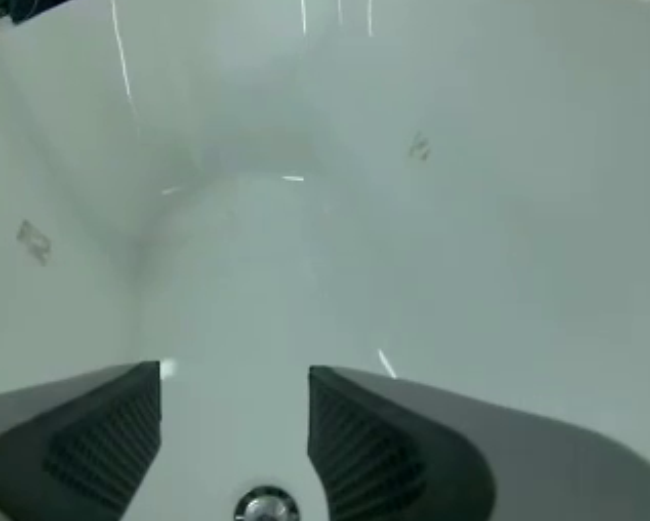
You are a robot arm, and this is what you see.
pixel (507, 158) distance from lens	25 cm
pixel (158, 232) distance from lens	56 cm
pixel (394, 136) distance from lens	43 cm
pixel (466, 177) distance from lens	30 cm
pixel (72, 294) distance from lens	34 cm
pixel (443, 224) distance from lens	34 cm
